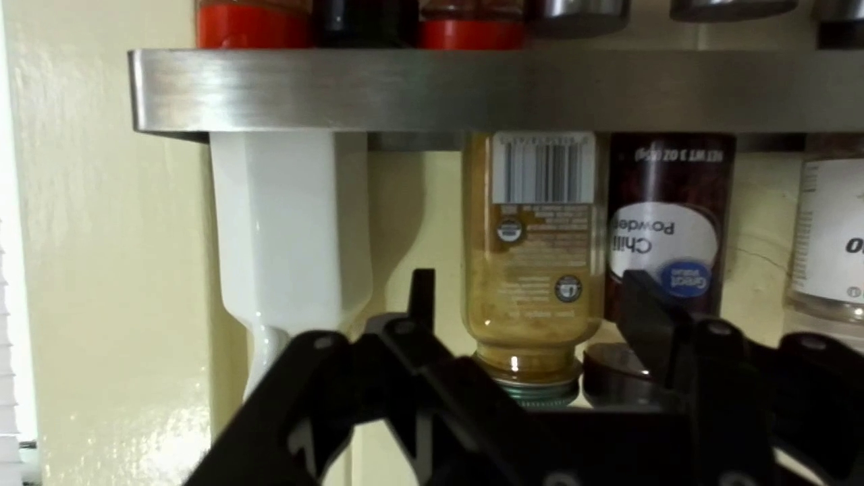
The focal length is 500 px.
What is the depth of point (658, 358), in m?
0.136
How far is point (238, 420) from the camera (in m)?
0.090
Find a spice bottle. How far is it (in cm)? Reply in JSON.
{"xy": [534, 257], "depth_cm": 17.0}
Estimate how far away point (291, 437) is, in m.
0.087
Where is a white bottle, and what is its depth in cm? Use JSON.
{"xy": [289, 215], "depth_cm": 18.1}
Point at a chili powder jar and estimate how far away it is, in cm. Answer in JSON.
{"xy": [665, 210], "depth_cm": 17.0}
